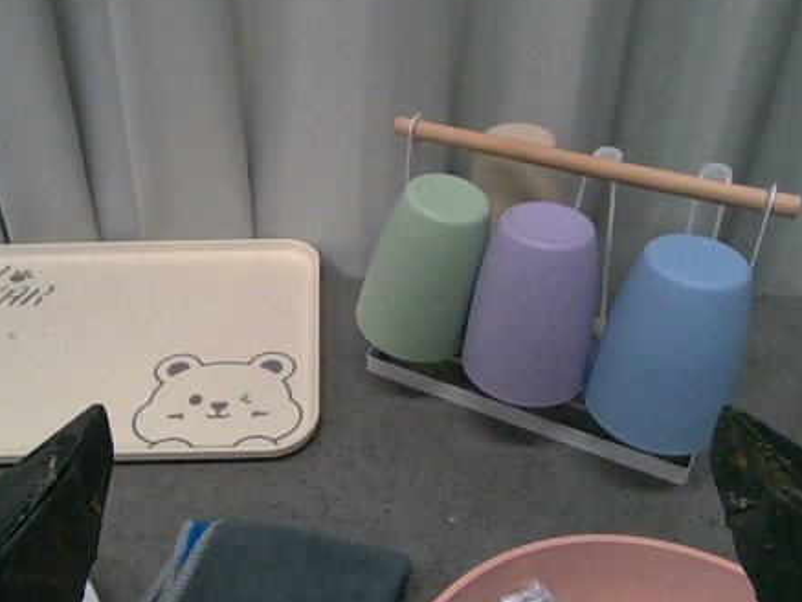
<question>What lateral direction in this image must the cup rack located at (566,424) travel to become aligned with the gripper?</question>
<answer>left</answer>
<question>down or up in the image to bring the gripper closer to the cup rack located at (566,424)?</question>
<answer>down</answer>
